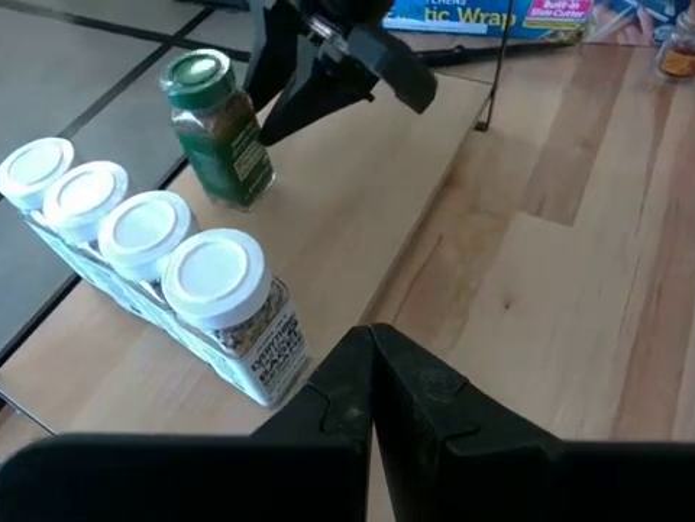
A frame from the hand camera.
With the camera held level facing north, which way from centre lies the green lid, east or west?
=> West
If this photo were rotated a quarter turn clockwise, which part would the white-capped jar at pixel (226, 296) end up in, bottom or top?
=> Top
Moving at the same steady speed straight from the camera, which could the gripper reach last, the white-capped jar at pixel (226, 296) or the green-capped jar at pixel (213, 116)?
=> The green-capped jar
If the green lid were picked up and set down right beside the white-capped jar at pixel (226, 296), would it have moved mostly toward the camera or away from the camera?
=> Toward the camera
